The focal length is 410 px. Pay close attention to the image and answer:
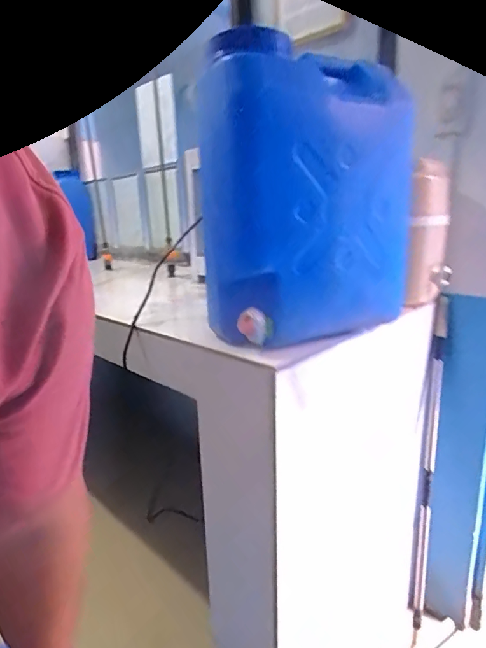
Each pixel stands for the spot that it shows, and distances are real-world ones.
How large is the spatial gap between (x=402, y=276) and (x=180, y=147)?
106.1 centimetres

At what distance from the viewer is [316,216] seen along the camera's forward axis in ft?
1.87

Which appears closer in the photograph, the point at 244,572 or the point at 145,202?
the point at 244,572

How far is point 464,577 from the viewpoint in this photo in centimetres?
110.6

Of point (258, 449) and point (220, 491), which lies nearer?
point (258, 449)

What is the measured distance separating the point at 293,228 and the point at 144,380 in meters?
0.41

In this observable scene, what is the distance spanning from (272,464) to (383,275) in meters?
0.34

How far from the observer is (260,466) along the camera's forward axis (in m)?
0.61

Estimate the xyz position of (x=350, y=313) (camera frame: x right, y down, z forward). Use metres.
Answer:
(0.166, -0.016, 0.637)

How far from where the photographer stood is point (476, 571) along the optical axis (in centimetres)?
109.7

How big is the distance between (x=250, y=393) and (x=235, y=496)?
189 millimetres

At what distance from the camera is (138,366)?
2.568ft

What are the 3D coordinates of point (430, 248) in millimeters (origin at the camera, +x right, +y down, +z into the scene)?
(383, -154, 841)

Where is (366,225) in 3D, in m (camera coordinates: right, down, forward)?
(0.186, -0.148, 0.620)

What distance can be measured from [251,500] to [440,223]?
0.63m

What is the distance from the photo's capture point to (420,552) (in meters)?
1.02

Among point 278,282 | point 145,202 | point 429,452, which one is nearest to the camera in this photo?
point 278,282

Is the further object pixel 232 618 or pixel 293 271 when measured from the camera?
pixel 232 618

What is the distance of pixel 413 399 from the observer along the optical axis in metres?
0.99

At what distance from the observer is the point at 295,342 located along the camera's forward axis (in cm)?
60.0

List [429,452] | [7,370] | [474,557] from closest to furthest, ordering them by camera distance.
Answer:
1. [7,370]
2. [429,452]
3. [474,557]

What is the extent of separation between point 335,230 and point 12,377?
0.46 metres

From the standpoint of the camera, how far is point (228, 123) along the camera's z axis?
0.58 meters
